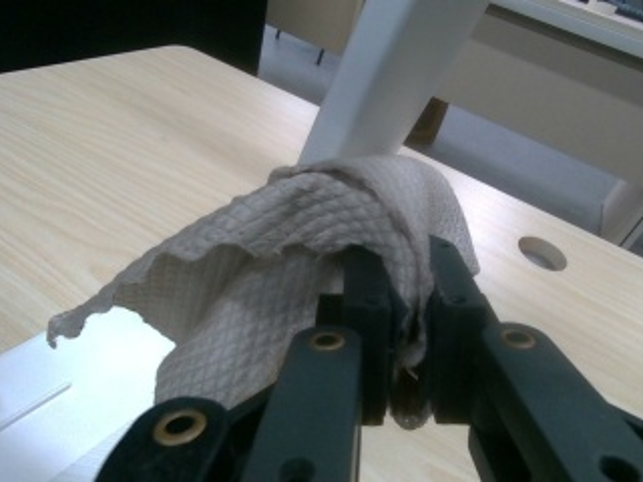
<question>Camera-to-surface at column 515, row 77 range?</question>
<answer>1.418 m</answer>
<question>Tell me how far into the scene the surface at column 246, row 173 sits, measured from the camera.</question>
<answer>0.417 m</answer>
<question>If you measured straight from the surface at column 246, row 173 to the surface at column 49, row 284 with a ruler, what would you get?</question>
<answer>0.189 m</answer>
